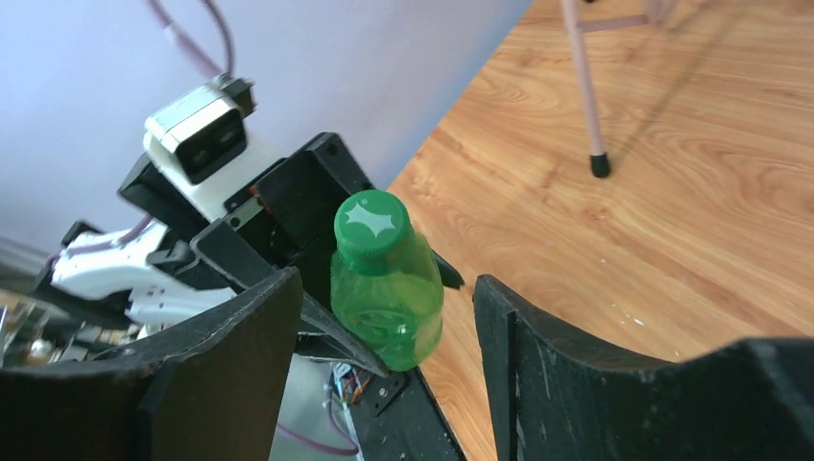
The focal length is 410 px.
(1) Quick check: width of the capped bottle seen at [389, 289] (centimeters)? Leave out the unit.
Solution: 5.3
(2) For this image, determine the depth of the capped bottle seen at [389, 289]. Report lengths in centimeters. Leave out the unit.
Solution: 17.7
